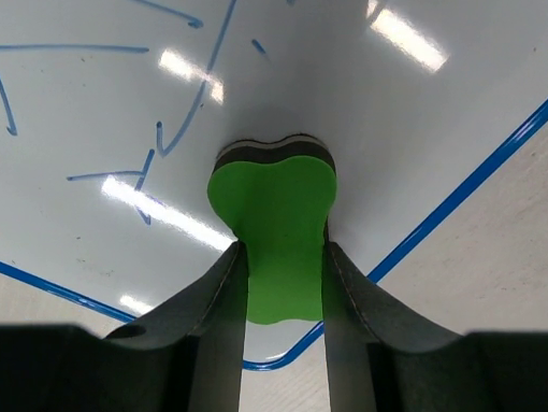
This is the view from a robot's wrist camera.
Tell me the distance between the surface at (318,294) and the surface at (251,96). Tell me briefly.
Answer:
That's roughly 0.072 m.
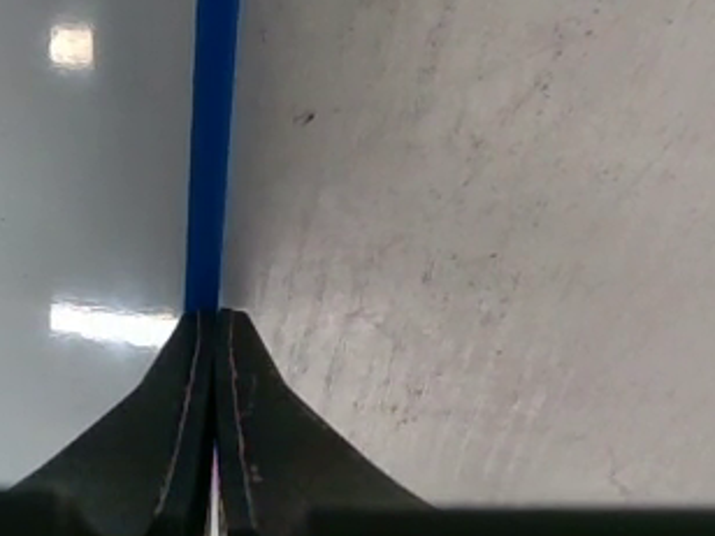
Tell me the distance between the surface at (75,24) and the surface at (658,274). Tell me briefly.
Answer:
That's roughly 0.101 m.
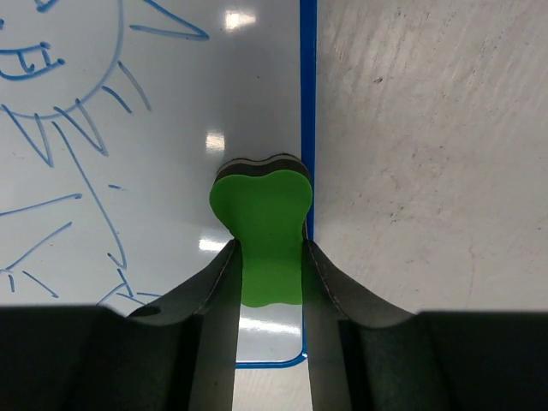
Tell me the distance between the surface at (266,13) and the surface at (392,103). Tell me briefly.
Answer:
That's roughly 0.057 m.
